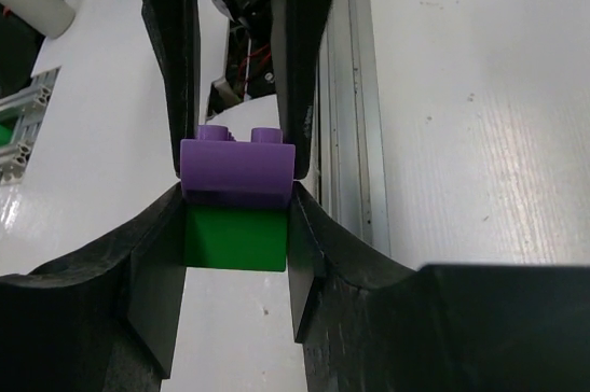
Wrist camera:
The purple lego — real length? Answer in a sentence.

Taking its longest dimension, the purple lego measures about 32 mm.

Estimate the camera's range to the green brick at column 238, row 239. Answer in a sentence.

The green brick at column 238, row 239 sits 126 mm from the camera.

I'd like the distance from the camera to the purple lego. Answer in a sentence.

In this image, the depth of the purple lego is roughly 119 mm.

